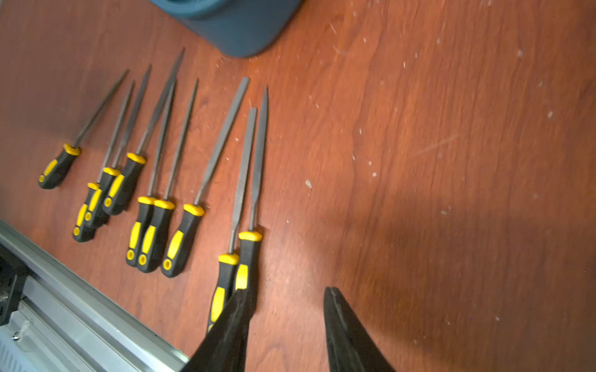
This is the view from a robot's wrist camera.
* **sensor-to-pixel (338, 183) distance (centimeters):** 15
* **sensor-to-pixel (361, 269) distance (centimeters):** 14
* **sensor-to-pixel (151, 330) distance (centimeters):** 19
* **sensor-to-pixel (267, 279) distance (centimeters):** 16
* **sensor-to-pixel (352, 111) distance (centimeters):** 16
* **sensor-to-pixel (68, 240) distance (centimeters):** 24
